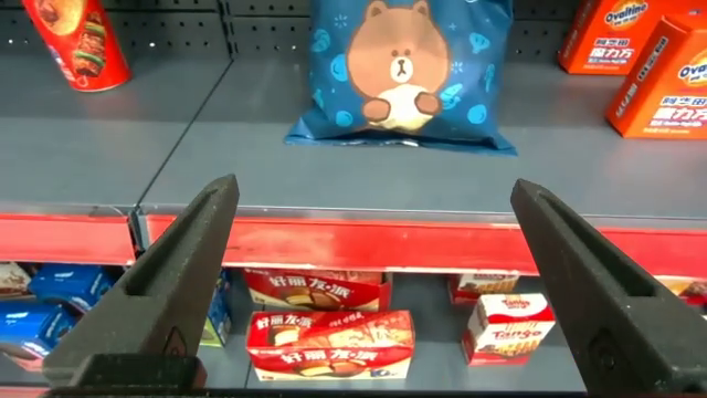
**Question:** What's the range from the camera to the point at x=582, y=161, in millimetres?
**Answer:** about 324 millimetres

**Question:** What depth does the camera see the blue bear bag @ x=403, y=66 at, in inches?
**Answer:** about 12.0 inches

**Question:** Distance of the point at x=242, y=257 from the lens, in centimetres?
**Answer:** about 29.3 centimetres

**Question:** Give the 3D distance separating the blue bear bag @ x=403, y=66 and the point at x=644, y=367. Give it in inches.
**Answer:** about 10.9 inches

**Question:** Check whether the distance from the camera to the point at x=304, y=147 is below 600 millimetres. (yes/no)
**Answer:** yes

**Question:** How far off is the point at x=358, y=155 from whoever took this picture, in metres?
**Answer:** about 0.330 metres

